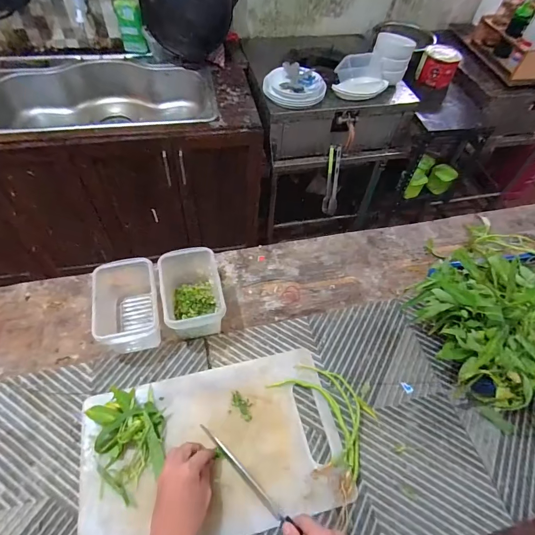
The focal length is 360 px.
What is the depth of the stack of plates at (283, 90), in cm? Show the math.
Endpoints: (262, 86), (326, 90)
Physical size ≈ 23.5 cm
Size in pixels = sqrt((326 - 262)^2 + (90 - 86)^2) = 64 px
Depth = focal length * physical size / size in pixels = 360 * 23.5 / 64 = 132.2 cm
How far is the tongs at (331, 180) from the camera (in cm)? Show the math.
Endpoints: (337, 145), (328, 215)
Physical size ≈ 28.6 cm
Size in pixels = sqrt((337 - 328)^2 + (215 - 145)^2) = 71 px
Depth = focal length * physical size / size in pixels = 360 * 28.6 / 71 = 145.0 cm
